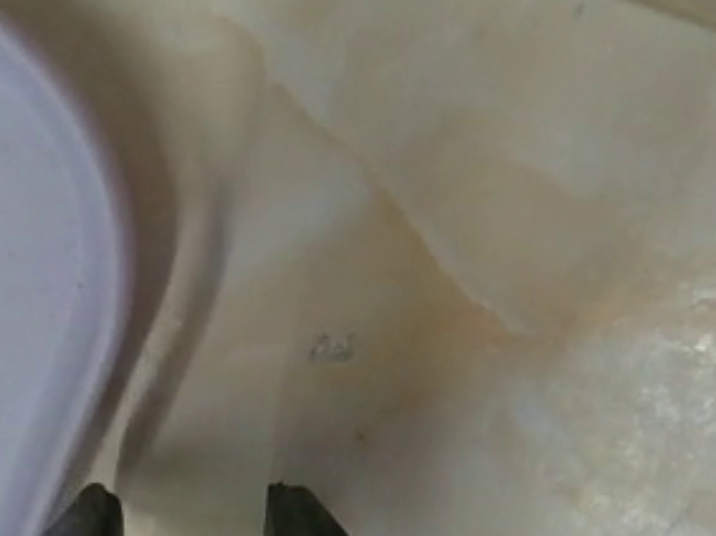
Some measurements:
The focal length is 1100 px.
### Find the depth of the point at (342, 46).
It's about 13.5 cm away.

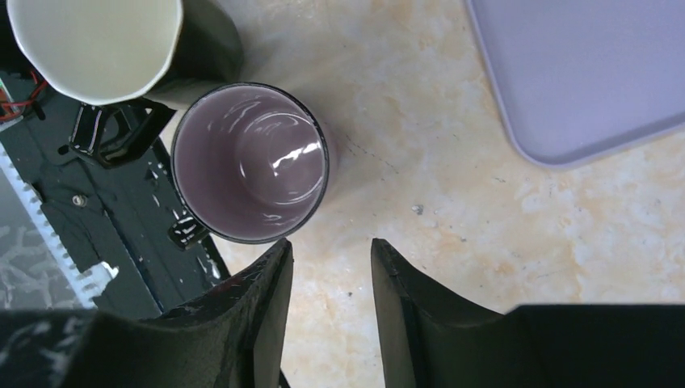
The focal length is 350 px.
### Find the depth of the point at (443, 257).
It's about 27.9 cm away.

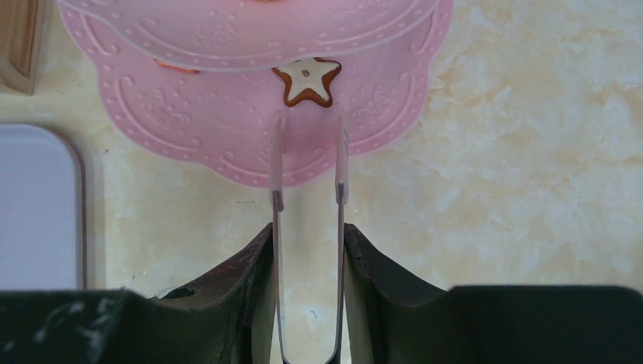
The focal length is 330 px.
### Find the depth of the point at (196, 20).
It's about 12.8 cm away.

